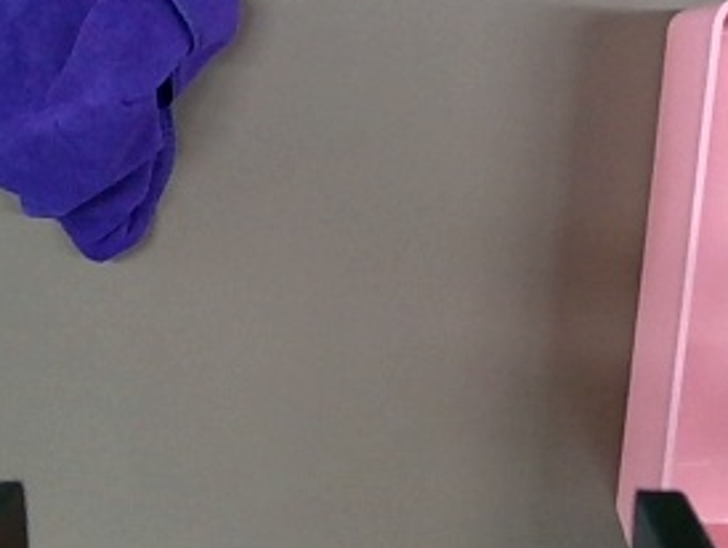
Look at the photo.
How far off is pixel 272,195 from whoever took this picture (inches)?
Roughly 22.5in
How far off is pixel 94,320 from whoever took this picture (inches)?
Roughly 23.2in
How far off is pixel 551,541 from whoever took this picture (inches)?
Roughly 24.8in
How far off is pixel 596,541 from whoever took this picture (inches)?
Roughly 24.8in
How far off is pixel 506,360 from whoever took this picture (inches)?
Roughly 23.5in
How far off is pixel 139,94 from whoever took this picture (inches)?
Roughly 19.8in
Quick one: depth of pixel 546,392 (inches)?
Roughly 23.8in
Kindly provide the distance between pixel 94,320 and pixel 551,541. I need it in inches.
Roughly 11.6in
